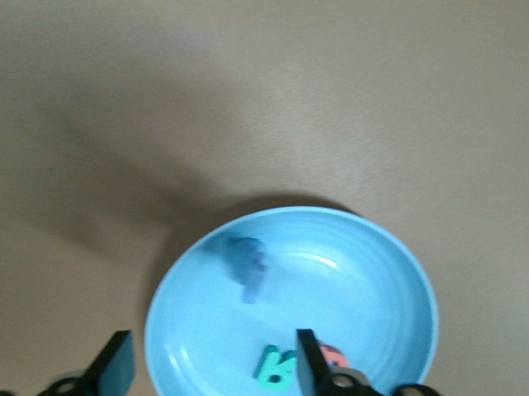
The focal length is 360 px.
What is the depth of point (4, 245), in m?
0.235
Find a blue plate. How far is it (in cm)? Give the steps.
Location: (334, 276)
Endpoints: (146, 359), (424, 271)
Size in the image = sqrt((424 - 146)^2 + (359 - 271)^2) = 292 px
True size ≈ 19.1 cm
Depth = focal length * true size / size in the image = 360 * 19.1 / 292 = 23.5 cm
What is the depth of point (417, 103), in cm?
22.2
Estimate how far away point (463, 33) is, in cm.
21.2
